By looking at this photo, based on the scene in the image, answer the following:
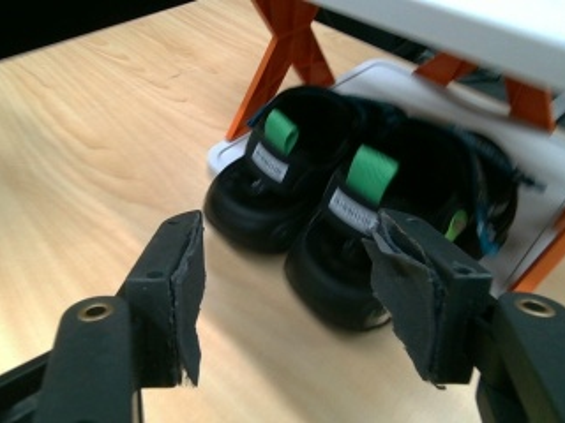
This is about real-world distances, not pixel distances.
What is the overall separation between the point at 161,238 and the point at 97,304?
0.075 feet

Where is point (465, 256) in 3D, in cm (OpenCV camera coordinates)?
(3.6, 0.9, 7.8)

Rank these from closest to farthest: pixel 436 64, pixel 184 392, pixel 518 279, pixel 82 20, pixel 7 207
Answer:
pixel 184 392, pixel 518 279, pixel 7 207, pixel 436 64, pixel 82 20

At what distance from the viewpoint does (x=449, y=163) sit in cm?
21.4

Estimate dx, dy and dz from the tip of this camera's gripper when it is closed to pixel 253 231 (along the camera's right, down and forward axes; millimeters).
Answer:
(-20, 6, 132)

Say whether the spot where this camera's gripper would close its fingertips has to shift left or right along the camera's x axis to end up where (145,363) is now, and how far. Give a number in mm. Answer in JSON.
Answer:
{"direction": "left", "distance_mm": 28}

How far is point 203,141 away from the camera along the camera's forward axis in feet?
1.142

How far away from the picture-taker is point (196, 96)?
1.298ft

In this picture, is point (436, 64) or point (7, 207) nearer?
point (7, 207)

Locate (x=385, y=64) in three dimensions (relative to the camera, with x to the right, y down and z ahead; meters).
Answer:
(0.115, -0.165, 0.436)

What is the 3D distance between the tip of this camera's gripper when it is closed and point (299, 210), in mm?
136

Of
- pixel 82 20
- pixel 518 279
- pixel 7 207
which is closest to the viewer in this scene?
pixel 518 279

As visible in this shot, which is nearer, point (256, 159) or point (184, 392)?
point (184, 392)

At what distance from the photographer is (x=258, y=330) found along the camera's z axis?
23.4cm

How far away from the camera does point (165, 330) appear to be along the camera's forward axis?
2.76 inches

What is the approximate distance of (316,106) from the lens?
0.242 metres

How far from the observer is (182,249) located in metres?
0.080

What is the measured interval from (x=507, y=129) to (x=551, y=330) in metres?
0.367

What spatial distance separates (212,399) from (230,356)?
25 mm

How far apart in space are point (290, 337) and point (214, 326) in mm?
47

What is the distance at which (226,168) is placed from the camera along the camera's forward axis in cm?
26.9

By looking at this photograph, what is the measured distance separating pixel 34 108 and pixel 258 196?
0.279 metres

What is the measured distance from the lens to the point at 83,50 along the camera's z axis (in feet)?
1.474

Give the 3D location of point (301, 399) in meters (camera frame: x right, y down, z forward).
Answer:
(0.010, 0.103, 0.210)

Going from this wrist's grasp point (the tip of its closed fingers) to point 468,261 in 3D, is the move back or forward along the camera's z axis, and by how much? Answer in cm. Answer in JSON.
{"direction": "back", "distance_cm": 3.6}

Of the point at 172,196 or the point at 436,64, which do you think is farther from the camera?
the point at 436,64

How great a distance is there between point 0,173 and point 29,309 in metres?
0.144
